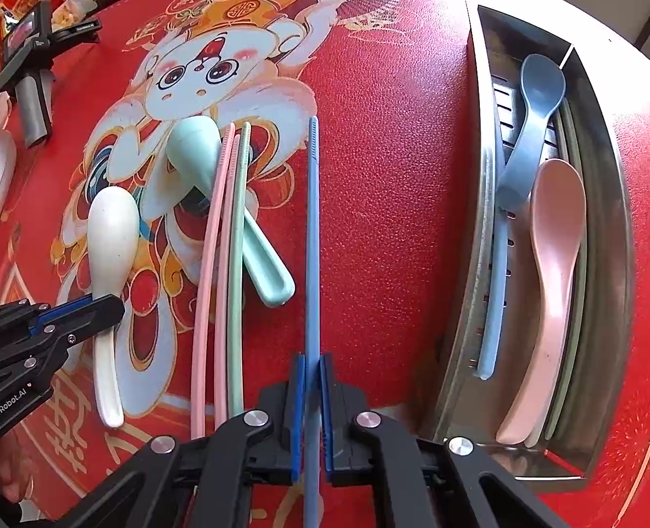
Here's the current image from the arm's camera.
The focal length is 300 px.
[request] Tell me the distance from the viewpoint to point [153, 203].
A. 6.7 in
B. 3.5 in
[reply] A. 6.7 in
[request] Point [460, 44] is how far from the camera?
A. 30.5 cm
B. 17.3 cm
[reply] B. 17.3 cm
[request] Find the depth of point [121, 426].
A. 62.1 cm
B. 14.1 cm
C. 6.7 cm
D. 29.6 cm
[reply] B. 14.1 cm
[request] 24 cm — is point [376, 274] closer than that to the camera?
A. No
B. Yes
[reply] B. Yes
